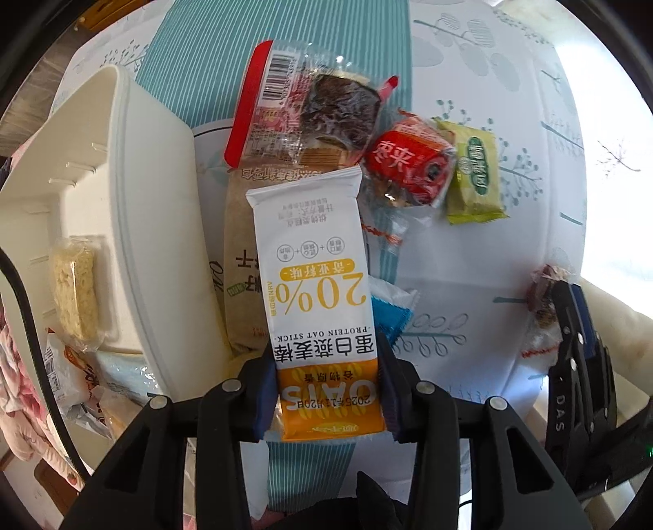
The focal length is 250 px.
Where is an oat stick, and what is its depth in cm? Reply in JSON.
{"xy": [314, 294], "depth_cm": 9.3}
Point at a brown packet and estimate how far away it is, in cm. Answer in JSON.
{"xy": [241, 268], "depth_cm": 14.1}
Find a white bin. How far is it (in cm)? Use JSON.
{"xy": [138, 212], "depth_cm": 8.6}
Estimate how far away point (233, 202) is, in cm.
13.2
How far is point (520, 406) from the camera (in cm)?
18.9
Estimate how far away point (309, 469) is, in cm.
20.3
